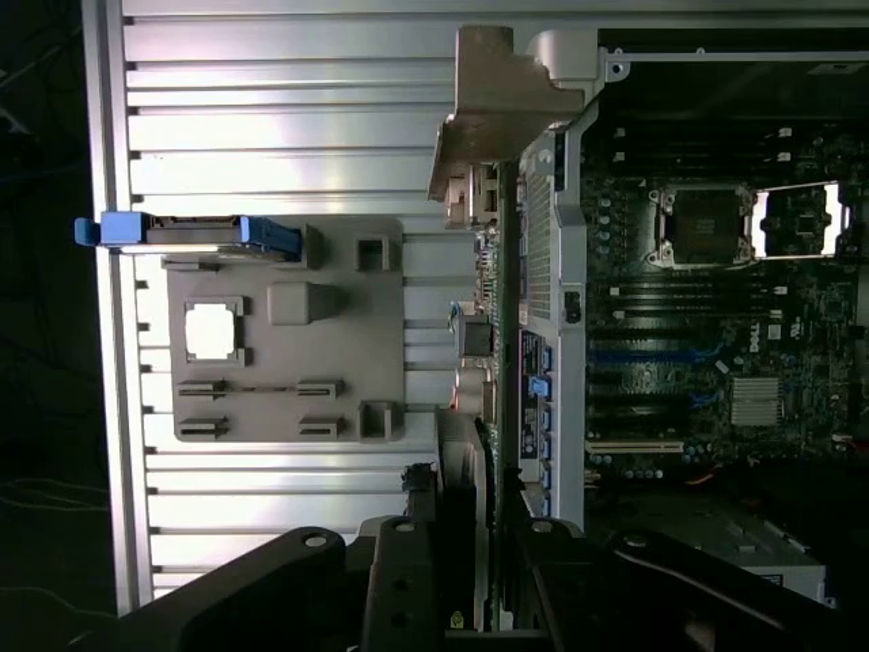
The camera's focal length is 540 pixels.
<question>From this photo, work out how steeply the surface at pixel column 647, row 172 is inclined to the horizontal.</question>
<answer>5°</answer>
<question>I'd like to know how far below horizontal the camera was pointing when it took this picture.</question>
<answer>86°</answer>
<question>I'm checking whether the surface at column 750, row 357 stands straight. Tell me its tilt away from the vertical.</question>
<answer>88°</answer>
